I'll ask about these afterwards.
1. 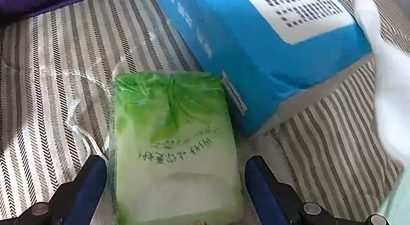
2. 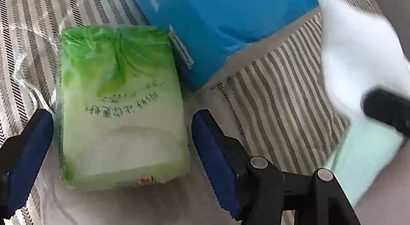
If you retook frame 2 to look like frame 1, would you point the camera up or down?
Up
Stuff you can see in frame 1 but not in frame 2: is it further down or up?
Up
